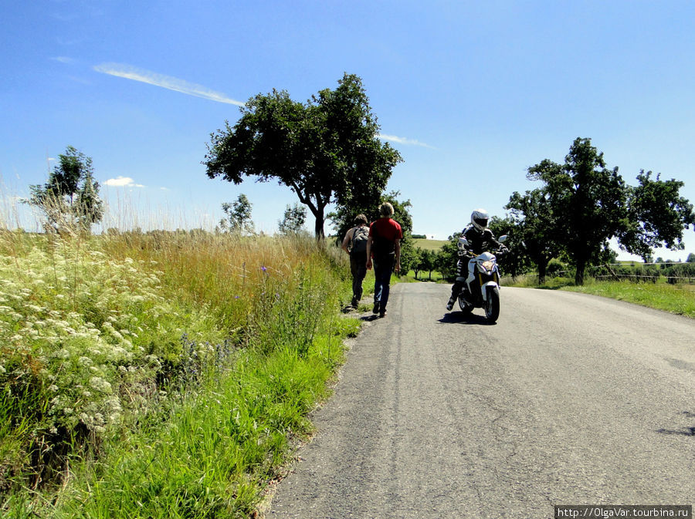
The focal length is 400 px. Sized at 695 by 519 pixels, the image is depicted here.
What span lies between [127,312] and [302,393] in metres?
2.11

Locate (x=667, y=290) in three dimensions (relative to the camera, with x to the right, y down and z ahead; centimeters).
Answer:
(1062, 103, 1315)

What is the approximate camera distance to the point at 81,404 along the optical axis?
2.77 meters

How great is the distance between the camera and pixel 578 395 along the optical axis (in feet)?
11.2

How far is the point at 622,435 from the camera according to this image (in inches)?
106

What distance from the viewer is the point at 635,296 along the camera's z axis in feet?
38.7

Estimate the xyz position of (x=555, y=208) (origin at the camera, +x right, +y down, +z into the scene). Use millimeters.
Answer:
(18239, -4467, 34719)

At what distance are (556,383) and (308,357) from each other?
243cm

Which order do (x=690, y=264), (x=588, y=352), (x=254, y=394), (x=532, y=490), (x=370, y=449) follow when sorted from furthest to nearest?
1. (x=690, y=264)
2. (x=588, y=352)
3. (x=254, y=394)
4. (x=370, y=449)
5. (x=532, y=490)

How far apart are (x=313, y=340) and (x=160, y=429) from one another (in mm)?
2240

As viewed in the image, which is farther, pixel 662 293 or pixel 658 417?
pixel 662 293

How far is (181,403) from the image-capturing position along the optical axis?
3.15 m

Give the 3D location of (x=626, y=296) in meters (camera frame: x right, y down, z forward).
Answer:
(8.52, 1.13, 12.09)

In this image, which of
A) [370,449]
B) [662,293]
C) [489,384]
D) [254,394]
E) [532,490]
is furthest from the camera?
[662,293]

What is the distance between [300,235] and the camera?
1168cm

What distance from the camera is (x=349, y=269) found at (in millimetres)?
12992

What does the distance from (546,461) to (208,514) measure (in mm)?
1935

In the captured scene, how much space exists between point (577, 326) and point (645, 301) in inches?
235

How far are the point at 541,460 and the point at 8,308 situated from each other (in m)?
3.78

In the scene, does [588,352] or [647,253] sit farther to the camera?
[647,253]

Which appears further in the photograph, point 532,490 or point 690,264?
point 690,264

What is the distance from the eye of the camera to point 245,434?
2.56m

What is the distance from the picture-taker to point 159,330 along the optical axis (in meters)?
3.96
